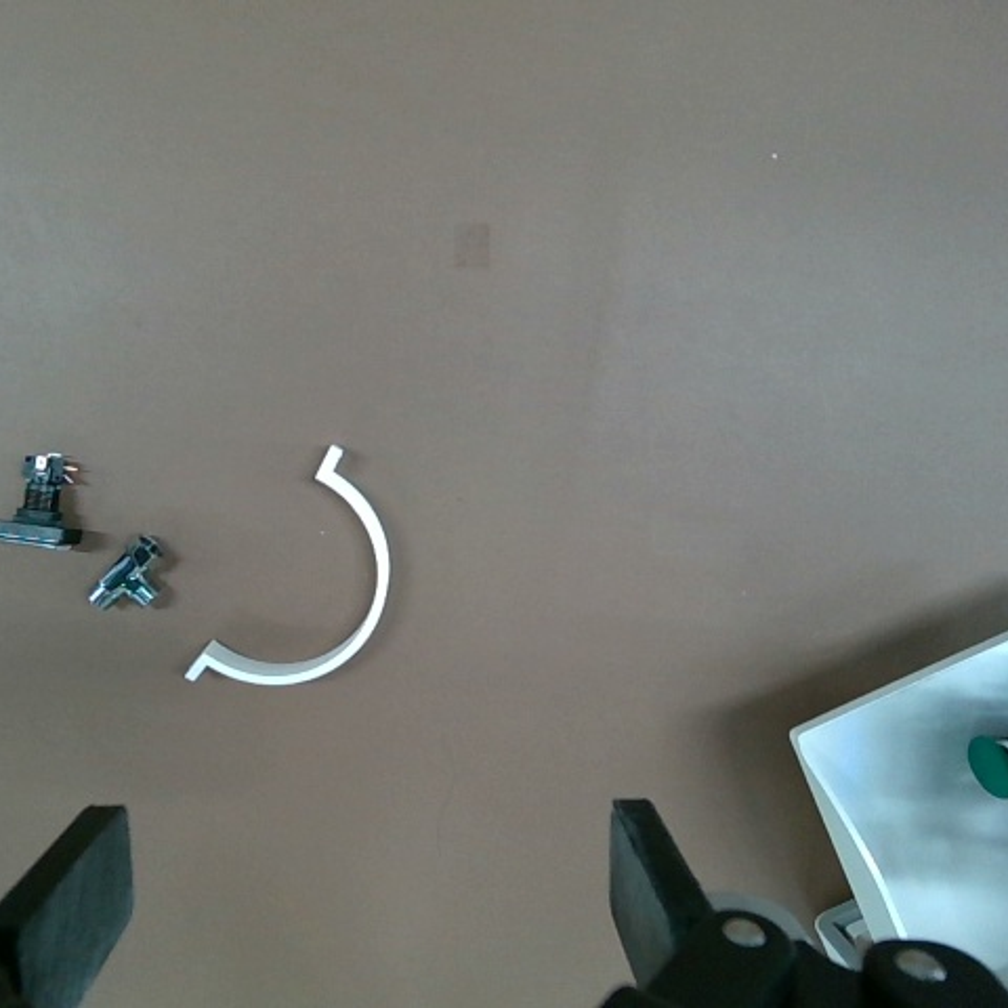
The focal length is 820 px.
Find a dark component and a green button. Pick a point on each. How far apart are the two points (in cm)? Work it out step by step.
Dark component: pixel (38, 523), depth: about 56.2 cm
Green button: pixel (992, 761), depth: about 52.6 cm
Offset across the image: about 65.6 cm
Depth offset = 56.2 - 52.6 = 3.6 cm
Total distance = sqrt(offset across the image^2 + depth offset^2) = sqrt(65.6^2 + 3.6^2) = 65.7 cm
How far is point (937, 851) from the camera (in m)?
0.57
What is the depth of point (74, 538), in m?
0.57
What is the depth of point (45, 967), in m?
0.12
